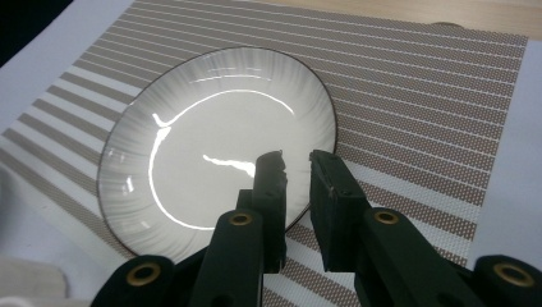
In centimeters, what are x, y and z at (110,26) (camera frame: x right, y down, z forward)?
(-21.8, -17.5, 37.6)

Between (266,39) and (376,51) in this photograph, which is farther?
(266,39)

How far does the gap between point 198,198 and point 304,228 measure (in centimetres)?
8.3

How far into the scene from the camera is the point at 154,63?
0.315m

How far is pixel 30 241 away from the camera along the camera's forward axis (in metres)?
0.235

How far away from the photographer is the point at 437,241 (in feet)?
0.541

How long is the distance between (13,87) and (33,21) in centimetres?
15.2

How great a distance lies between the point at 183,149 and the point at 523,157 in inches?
9.57

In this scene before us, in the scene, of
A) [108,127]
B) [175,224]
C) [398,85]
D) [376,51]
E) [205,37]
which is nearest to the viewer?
[175,224]

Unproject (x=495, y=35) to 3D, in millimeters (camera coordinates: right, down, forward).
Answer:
(184, -98, 225)

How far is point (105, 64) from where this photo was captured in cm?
33.6

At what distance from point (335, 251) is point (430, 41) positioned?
237 millimetres

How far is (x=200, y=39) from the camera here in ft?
1.034

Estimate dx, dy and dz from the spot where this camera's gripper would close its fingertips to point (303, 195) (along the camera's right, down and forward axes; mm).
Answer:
(13, 19, 72)

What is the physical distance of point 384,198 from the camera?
184 mm

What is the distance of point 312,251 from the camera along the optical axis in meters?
0.179

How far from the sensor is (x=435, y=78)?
0.718ft

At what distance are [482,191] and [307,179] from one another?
0.358 ft

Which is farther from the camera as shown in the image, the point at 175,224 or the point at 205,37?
the point at 205,37

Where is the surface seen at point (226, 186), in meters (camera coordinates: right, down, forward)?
(-0.033, 0.024, 0.211)

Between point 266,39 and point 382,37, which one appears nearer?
point 382,37

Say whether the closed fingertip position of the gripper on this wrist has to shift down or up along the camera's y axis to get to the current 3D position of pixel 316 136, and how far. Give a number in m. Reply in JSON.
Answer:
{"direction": "up", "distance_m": 0.021}

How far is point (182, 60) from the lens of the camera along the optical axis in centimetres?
30.4

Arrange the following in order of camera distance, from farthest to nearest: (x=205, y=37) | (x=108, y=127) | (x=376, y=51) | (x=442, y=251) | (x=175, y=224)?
1. (x=205, y=37)
2. (x=108, y=127)
3. (x=376, y=51)
4. (x=175, y=224)
5. (x=442, y=251)

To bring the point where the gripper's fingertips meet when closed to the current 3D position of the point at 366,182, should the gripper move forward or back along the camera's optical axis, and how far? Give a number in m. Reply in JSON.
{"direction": "forward", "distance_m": 0.080}

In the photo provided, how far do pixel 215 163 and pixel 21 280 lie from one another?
0.144 m

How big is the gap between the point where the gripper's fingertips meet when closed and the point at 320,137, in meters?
0.090
